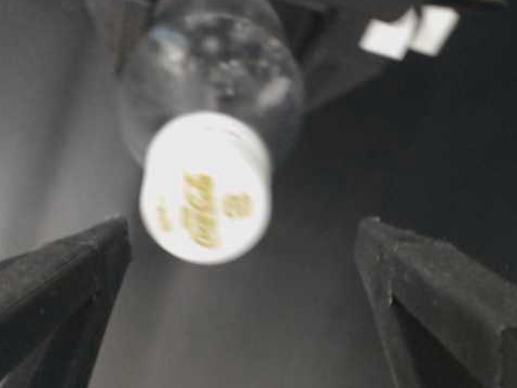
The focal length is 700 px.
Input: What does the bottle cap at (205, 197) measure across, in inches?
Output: That'd be about 1.2 in.
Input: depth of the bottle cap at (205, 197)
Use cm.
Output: The camera is 16.8 cm from the bottle cap at (205, 197).
